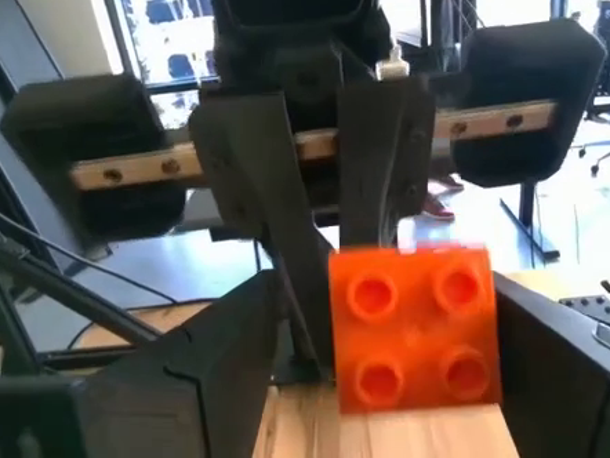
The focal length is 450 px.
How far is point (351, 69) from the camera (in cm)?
15.1
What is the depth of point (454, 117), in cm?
15.1
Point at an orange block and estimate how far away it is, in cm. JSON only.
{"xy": [413, 298], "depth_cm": 9.0}
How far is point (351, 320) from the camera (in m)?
0.090
